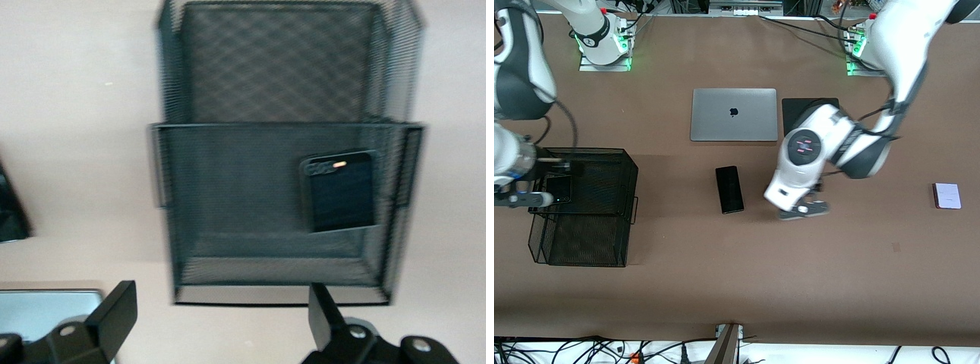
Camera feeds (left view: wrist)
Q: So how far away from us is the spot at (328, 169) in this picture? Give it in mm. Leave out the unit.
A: 288
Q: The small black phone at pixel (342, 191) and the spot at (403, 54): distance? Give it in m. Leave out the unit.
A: 0.156
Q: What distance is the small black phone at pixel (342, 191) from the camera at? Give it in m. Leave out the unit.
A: 0.294
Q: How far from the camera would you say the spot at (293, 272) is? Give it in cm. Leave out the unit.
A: 37.0
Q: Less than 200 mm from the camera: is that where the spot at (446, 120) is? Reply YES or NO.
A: NO
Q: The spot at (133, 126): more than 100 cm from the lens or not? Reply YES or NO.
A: NO
